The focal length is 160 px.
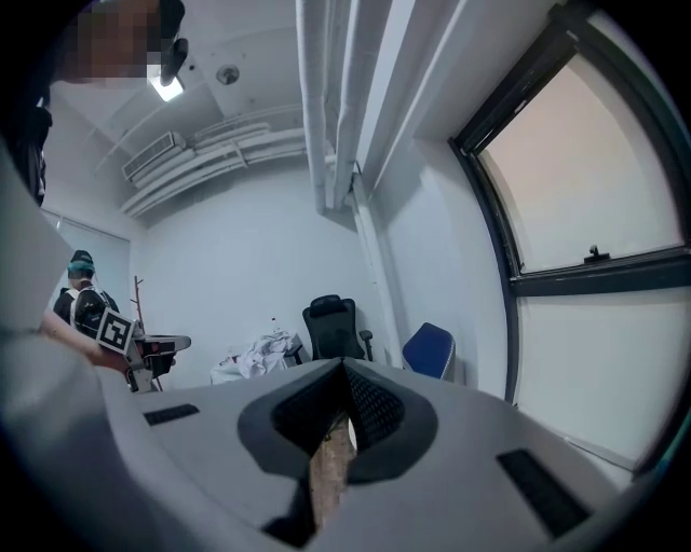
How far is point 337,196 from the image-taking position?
1441 mm

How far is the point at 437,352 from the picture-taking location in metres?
0.582

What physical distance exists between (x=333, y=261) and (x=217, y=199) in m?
1.605

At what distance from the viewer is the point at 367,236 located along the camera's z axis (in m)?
1.209

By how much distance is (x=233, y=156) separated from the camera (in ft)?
4.219

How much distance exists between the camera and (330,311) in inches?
57.94

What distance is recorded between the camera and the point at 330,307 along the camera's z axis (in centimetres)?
146.4

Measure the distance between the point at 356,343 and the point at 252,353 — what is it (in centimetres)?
85.1

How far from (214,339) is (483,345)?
2.189 metres

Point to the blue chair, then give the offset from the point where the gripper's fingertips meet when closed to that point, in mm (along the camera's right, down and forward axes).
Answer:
(429, 350), offset (382, 278, 552)

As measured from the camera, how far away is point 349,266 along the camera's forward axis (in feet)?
5.380

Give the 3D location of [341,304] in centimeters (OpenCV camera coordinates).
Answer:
(-4.5, 24.0, 146.4)

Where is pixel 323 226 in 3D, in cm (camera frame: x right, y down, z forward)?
(-24.4, -54.0, 165.5)

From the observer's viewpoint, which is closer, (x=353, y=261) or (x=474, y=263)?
(x=474, y=263)

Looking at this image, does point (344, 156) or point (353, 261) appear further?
point (353, 261)

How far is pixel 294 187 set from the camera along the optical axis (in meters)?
1.663

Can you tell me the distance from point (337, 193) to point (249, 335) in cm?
161.9

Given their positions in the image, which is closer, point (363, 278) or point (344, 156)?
point (344, 156)
